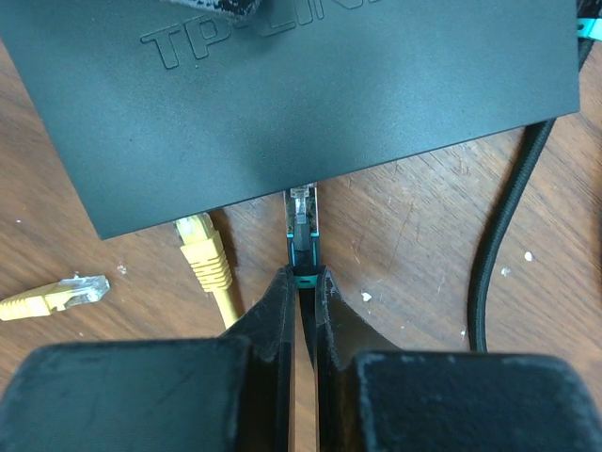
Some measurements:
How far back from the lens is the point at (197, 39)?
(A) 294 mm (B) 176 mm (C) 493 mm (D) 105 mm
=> D
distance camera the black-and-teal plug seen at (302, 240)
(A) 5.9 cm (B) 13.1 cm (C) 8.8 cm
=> B
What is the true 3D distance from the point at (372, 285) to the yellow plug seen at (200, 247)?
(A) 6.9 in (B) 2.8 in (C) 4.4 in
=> B
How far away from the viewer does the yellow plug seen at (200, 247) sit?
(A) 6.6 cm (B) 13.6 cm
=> B
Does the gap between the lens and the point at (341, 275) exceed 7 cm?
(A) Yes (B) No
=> A
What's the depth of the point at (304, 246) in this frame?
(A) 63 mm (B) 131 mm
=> B
